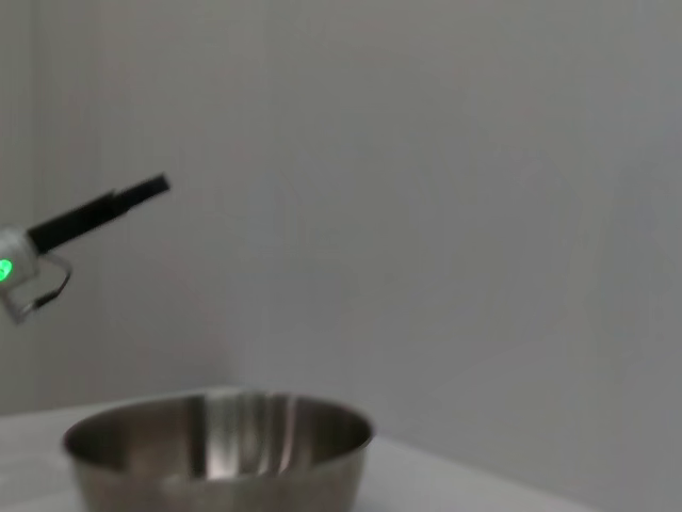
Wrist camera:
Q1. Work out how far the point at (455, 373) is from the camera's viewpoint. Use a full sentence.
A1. The distance from the camera to the point at (455, 373) is 70.0 cm.

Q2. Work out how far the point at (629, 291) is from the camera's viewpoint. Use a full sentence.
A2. The distance from the camera to the point at (629, 291) is 56.4 cm.

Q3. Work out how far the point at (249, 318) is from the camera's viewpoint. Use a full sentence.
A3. The distance from the camera to the point at (249, 318) is 100.1 cm.

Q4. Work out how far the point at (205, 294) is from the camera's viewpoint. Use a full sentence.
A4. The distance from the camera to the point at (205, 294) is 110.3 cm.

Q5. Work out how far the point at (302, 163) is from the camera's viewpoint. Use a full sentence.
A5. The distance from the camera to the point at (302, 163) is 90.5 cm.

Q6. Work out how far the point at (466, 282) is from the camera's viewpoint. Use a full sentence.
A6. The distance from the camera to the point at (466, 282) is 68.9 cm.

